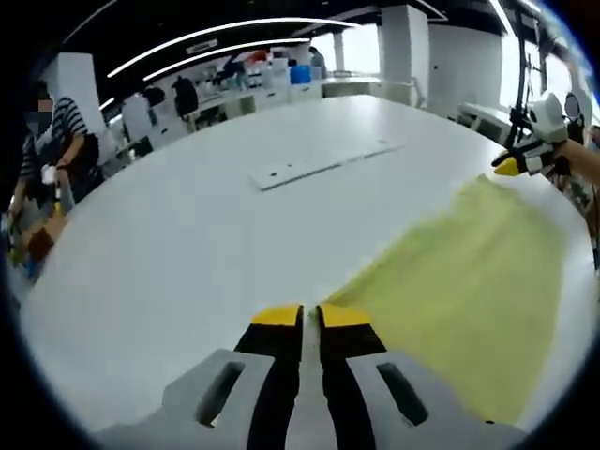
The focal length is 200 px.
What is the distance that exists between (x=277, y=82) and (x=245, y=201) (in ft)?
7.074

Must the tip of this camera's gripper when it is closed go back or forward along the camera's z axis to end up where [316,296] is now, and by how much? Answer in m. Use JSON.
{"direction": "forward", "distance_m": 0.027}

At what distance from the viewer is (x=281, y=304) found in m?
0.149

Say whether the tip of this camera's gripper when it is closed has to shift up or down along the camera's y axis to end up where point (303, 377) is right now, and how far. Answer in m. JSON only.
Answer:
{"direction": "down", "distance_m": 0.055}

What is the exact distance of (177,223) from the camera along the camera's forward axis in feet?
0.782

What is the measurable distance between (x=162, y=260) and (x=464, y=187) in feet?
1.420

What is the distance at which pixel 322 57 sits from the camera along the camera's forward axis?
278.1 centimetres

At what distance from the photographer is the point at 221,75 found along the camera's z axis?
3927mm

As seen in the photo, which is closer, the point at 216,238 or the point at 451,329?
the point at 451,329

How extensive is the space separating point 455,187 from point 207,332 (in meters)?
0.354

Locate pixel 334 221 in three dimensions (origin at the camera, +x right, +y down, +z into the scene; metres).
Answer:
(0.028, -0.001, 0.211)

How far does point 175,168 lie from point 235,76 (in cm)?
555.1

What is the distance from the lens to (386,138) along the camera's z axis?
14.80 inches

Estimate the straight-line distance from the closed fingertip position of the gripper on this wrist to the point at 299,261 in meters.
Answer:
0.056

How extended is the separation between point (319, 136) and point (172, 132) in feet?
6.352

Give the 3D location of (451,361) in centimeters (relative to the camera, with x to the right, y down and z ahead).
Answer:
(10.4, 10.1, 8.8)

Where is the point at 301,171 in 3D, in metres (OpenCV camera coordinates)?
(-0.010, -0.077, 0.293)

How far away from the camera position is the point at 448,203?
21.2 cm

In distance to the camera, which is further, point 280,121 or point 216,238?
point 280,121

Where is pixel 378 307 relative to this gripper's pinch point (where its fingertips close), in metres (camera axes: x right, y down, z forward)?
(0.055, 0.014, 0.009)

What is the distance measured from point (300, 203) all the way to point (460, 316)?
0.208 meters

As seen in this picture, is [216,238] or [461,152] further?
[461,152]

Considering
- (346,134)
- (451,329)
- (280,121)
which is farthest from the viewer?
(280,121)

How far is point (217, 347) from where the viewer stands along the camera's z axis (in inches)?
4.79

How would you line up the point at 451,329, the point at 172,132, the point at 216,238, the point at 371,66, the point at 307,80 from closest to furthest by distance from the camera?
the point at 451,329, the point at 216,238, the point at 172,132, the point at 307,80, the point at 371,66

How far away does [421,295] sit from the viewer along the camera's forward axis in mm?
133

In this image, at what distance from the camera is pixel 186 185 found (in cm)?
31.8
